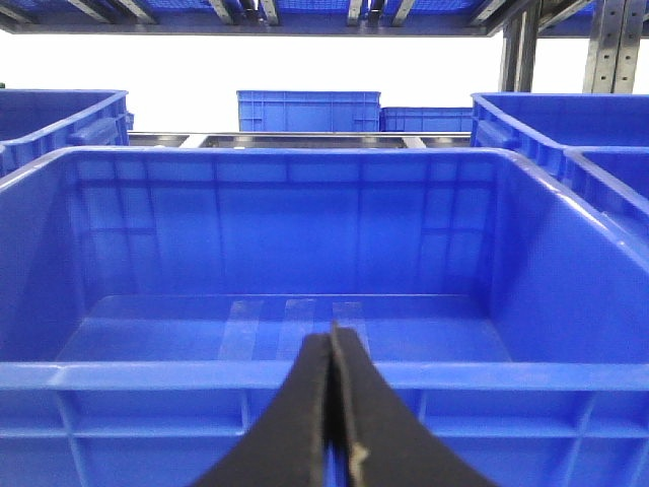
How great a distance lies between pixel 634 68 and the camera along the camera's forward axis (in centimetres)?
145.3

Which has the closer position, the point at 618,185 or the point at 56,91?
the point at 618,185

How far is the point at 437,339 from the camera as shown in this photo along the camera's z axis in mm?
473

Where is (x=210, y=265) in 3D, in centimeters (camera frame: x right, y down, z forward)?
(-11.5, 3.4, 51.6)

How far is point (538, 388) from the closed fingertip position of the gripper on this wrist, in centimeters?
10.6

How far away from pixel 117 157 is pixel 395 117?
1.523 metres

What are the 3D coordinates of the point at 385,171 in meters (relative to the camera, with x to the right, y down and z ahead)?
(0.062, -0.057, 0.478)

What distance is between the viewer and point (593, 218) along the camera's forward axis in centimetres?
32.5

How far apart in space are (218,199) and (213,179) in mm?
21

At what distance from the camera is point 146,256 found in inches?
20.08

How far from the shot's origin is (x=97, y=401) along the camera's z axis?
19.6 centimetres

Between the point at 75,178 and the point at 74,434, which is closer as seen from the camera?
the point at 74,434

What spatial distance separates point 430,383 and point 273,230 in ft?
1.092

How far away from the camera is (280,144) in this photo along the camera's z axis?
45.65 inches

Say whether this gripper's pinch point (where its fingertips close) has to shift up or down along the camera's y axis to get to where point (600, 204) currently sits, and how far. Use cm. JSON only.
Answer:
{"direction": "up", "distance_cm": 5.4}

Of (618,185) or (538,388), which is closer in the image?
(538,388)

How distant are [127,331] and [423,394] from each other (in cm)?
36.3

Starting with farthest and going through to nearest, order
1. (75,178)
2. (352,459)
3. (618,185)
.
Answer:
1. (75,178)
2. (618,185)
3. (352,459)

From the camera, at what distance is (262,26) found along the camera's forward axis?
207.6cm

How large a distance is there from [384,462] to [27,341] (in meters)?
0.411

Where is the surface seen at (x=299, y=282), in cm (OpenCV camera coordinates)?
(-2.3, 5.3, 52.6)

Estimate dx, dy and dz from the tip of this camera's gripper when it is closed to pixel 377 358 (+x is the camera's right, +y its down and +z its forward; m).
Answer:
(0.048, 0.082, 0.332)

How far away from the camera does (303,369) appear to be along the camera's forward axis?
0.306 feet

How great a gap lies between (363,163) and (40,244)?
11.37 inches

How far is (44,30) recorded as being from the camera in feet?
6.697

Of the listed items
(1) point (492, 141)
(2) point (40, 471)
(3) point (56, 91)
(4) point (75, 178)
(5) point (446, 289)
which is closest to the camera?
(2) point (40, 471)

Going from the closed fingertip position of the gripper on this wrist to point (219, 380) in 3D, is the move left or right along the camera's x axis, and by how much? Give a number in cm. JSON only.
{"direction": "left", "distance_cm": 4.0}
